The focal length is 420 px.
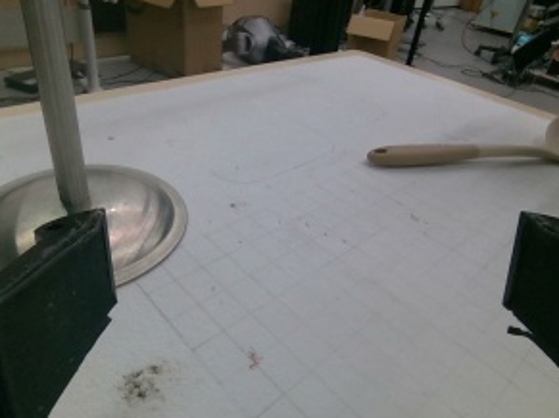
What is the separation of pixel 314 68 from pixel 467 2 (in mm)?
4703

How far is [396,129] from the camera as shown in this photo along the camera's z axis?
1.633 ft

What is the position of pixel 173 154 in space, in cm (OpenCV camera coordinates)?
(-9.8, -5.1, 38.5)

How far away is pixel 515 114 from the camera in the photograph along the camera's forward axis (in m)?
0.60

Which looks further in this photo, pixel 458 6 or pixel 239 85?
pixel 458 6

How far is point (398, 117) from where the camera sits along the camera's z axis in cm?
53.0

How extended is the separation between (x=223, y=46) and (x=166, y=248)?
8.347 feet

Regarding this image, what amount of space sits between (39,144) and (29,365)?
368 mm

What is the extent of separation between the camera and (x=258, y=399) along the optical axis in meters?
0.20

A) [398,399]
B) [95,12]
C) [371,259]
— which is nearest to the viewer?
[398,399]

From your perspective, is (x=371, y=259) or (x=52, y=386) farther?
(x=371, y=259)

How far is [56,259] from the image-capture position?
0.232 feet

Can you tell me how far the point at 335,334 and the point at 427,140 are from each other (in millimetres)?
315

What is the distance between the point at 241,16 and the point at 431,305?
121.40 inches

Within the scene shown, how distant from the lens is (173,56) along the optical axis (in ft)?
7.45

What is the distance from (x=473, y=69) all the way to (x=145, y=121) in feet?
11.09

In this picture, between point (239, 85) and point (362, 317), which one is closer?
point (362, 317)

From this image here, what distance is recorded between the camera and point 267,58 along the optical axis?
8.380 ft

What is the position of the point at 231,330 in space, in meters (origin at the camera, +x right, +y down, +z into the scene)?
(-0.027, 0.068, 0.231)

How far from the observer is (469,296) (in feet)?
0.91

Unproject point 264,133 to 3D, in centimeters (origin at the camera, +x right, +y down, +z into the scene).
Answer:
(-1.7, -8.1, 44.5)

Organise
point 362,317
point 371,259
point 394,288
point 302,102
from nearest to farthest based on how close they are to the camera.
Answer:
1. point 362,317
2. point 394,288
3. point 371,259
4. point 302,102

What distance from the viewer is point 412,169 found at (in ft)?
1.36
